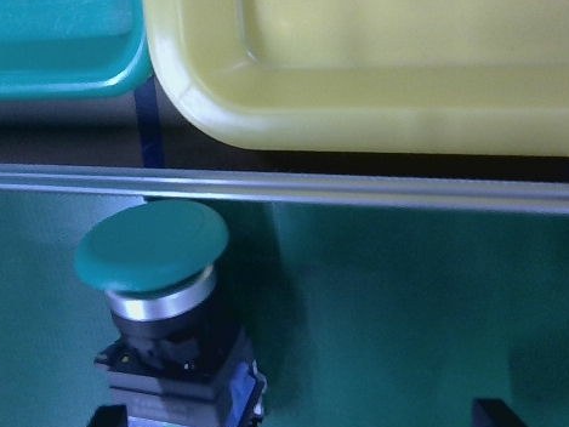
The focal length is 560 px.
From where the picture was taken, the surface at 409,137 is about 6.9 inches away.
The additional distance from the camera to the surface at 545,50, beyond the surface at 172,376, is 1.5 inches.
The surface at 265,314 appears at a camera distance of 6.5 inches.
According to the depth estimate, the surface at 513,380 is 6.0 inches from the camera.
